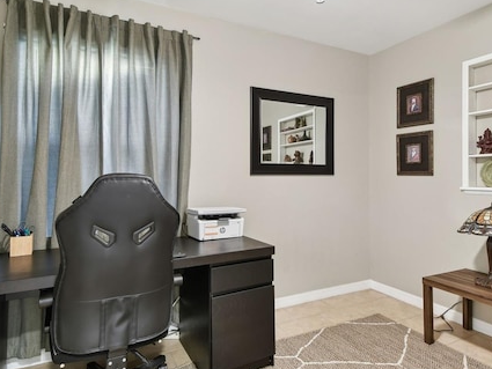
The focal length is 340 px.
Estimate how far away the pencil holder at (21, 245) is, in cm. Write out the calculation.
Opposite edges: (8, 245), (33, 245)
Real size: about 14.1 cm
Size in the image = 33 - 8 = 25 px
Distance from the camera = focal length * real size / size in the image = 340 * 14.1 / 25 = 191.8 cm
